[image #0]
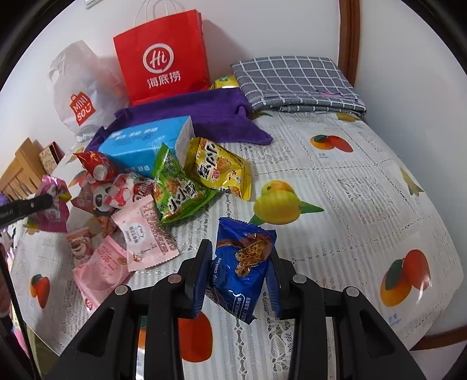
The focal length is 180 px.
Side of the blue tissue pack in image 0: left.
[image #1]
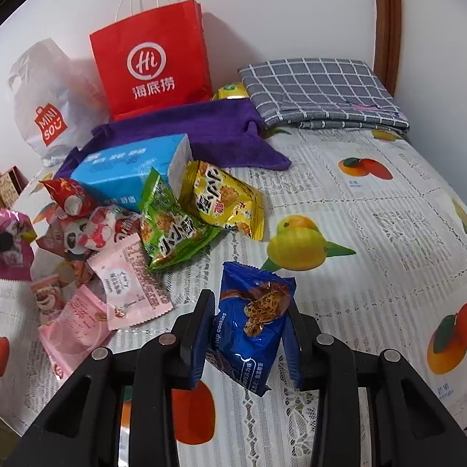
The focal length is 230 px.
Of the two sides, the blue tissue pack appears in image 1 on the left.
